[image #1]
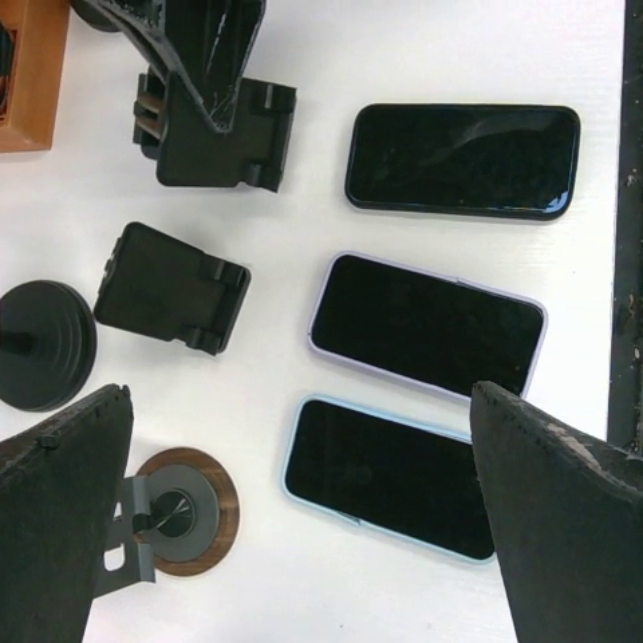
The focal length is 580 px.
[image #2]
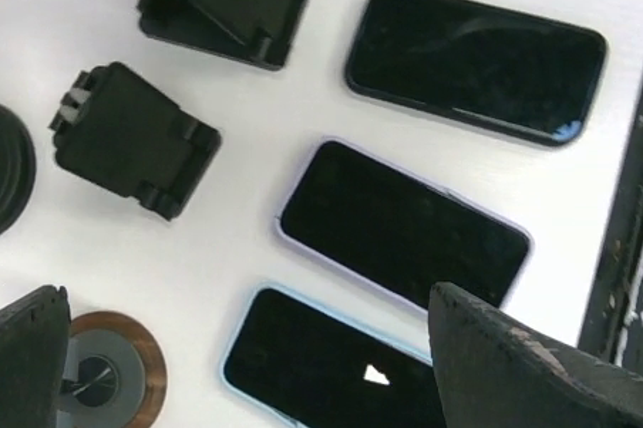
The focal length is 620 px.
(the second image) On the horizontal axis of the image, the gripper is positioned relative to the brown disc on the right.
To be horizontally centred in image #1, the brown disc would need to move right.
